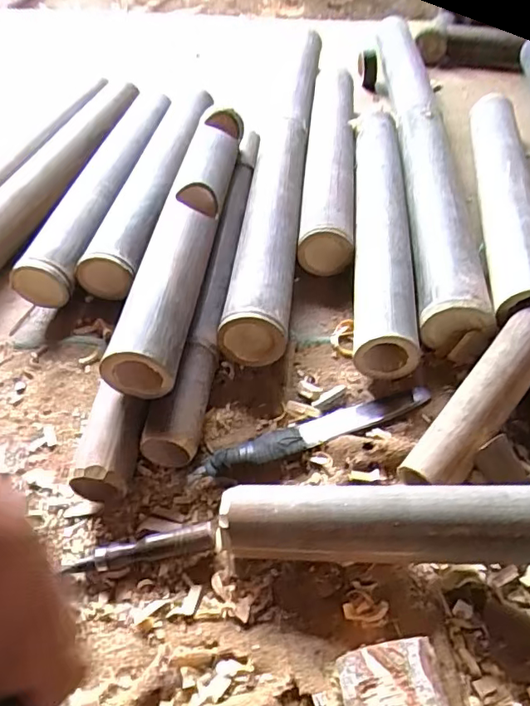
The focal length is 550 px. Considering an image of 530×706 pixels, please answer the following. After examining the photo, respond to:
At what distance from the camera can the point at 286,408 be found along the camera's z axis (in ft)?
1.984

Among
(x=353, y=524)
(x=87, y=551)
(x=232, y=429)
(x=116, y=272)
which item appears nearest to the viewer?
(x=353, y=524)

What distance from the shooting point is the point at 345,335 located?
67.2 centimetres

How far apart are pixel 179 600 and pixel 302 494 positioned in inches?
5.68

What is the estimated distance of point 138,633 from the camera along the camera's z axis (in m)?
0.469

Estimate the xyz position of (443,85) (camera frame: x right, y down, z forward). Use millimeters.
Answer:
(356, -534, 1094)

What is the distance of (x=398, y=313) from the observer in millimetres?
599

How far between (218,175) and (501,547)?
57.2 centimetres

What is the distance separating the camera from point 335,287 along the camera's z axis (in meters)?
0.734

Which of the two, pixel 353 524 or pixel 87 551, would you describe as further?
pixel 87 551

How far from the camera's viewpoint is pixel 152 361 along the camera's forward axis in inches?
20.65

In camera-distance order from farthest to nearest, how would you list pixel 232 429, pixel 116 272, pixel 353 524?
pixel 116 272
pixel 232 429
pixel 353 524

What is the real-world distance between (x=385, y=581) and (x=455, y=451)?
0.433ft

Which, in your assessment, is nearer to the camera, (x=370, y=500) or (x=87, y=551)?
(x=370, y=500)

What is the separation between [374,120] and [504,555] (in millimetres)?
720

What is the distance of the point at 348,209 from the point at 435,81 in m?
0.535

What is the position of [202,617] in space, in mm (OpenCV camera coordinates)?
(-54, 229, 473)

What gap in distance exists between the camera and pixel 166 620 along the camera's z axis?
47.4cm

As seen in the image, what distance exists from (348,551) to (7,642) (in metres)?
0.270

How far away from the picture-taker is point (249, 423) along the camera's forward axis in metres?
0.608

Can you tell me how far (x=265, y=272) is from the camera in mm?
649

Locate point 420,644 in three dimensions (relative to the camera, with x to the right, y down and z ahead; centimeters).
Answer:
(11.3, 21.2, 39.8)

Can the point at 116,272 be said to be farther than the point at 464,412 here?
Yes
